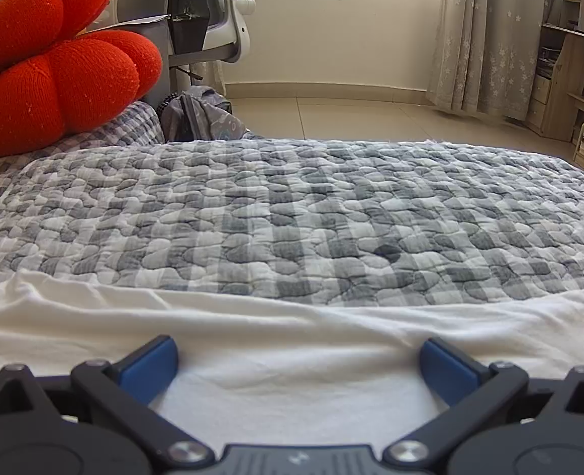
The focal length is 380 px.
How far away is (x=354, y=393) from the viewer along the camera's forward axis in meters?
0.129

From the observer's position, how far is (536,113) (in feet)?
6.158

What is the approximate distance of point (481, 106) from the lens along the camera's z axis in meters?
1.955

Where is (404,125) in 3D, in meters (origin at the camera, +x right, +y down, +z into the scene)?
(0.564, -0.564, 1.782)

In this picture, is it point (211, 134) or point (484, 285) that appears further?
point (211, 134)

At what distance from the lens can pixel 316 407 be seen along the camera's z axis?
125 mm

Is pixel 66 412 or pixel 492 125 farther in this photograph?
pixel 492 125

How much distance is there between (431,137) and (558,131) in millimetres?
1029

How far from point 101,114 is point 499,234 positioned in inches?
18.07

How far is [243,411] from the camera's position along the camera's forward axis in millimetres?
124

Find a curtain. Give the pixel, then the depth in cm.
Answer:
(495,6), 160.7 cm

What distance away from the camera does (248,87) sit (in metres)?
2.067

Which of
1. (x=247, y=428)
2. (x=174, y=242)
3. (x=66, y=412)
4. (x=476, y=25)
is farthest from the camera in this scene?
(x=476, y=25)

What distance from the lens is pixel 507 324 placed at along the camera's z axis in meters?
0.150

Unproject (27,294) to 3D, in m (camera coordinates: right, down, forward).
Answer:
(-0.136, 0.028, 0.158)

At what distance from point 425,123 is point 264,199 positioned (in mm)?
1828

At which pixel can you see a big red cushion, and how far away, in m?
(45, 62), 0.373 m

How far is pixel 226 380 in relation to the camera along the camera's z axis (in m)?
0.134

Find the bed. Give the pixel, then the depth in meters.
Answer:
(303, 209), 0.253 meters

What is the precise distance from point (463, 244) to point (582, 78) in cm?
243.9
